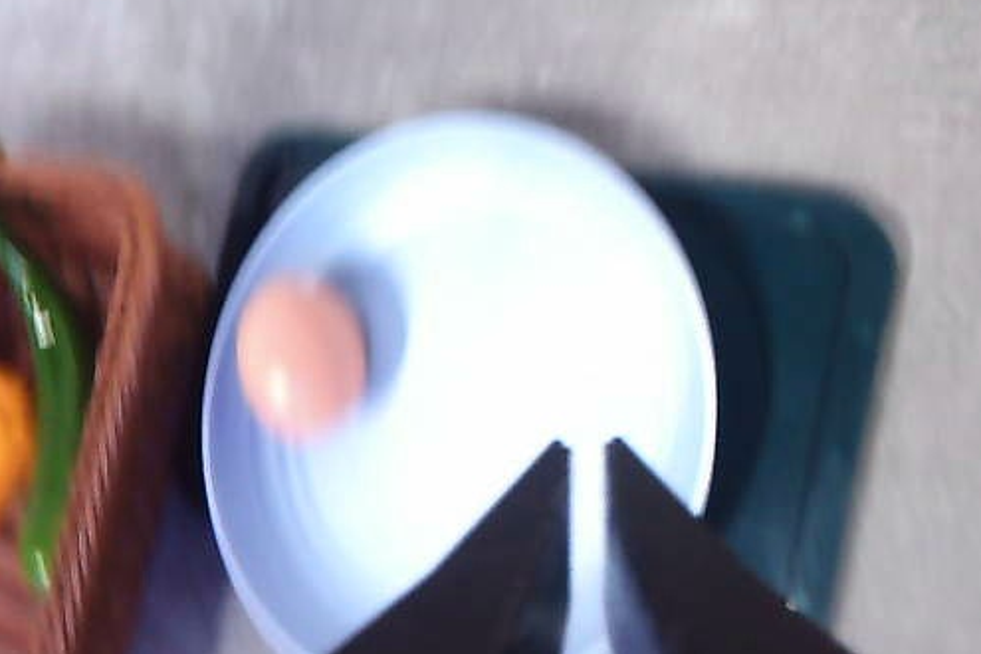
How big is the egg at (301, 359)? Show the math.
Real size: about 5.5 cm
Opposite edges: (301, 276), (301, 438)
Size in the image = 438 - 276 = 162 px
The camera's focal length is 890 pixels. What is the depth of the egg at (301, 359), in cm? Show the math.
Depth = focal length * real size / size in the image = 890 * 5.5 / 162 = 30.2 cm
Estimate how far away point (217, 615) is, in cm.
35.4
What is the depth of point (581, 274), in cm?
30.2
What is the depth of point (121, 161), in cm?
41.6
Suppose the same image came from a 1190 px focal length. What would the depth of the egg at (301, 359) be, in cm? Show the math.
Depth = focal length * real size / size in the image = 1190 * 5.5 / 162 = 40.4 cm
